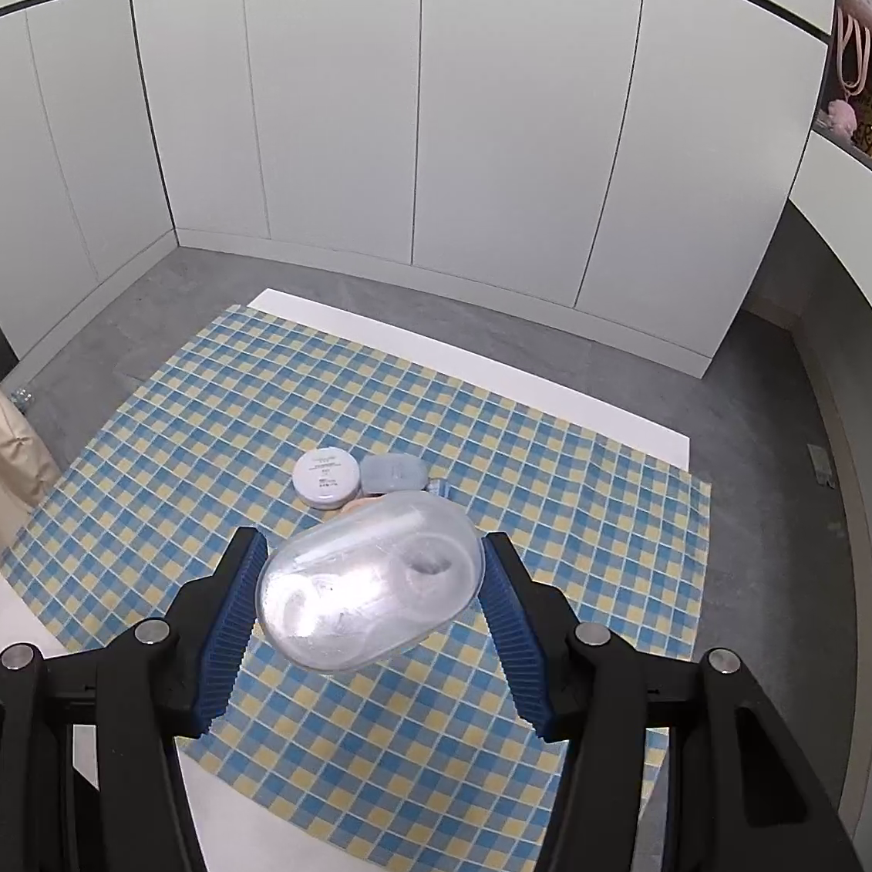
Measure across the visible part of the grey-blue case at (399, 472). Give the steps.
Actual size ≈ 5.6 cm
Opposite edges: (361, 477), (426, 469)
Apparent size = √((426 − 361)² + (477 − 469)²) = 65 px
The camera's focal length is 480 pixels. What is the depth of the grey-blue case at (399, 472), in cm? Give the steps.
Depth = focal length × actual size / apparent size = 480 × 5.6 / 65 = 41.4 cm
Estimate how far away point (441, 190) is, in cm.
109.1
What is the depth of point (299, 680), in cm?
29.8
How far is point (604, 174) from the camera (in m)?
0.877
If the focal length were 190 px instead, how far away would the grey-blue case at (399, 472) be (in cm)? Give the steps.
Depth = focal length × actual size / apparent size = 190 × 5.6 / 65 = 16.4 cm
